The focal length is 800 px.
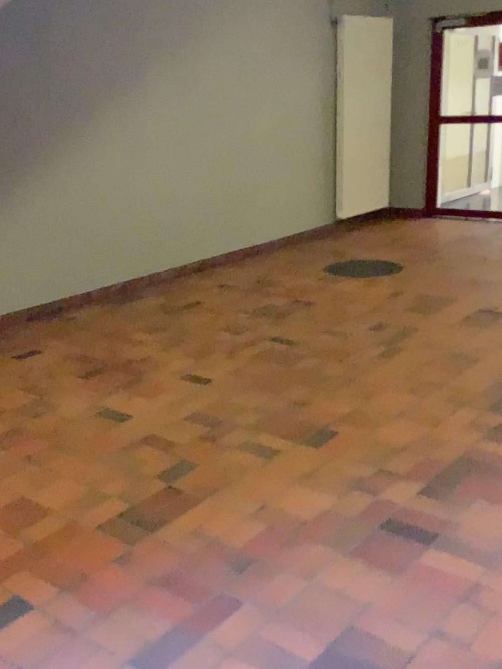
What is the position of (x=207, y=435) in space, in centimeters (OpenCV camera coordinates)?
(-20, 46, 359)

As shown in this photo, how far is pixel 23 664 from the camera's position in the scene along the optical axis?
7.14 feet

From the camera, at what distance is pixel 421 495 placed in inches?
120

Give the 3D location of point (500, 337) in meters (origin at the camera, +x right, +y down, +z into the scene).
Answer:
(1.49, 0.02, 4.85)

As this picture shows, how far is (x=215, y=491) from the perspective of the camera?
10.2ft

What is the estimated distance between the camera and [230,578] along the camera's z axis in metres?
2.57

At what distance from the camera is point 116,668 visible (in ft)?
7.12

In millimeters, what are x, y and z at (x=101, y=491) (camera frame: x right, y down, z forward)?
(-585, 619, 3110)

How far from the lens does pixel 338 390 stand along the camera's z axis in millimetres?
4091

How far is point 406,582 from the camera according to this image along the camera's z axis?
99.8 inches

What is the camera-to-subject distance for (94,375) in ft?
14.4

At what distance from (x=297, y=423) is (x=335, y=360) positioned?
3.01ft

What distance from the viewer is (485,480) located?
3.13 meters

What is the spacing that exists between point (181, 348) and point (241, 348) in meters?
0.36
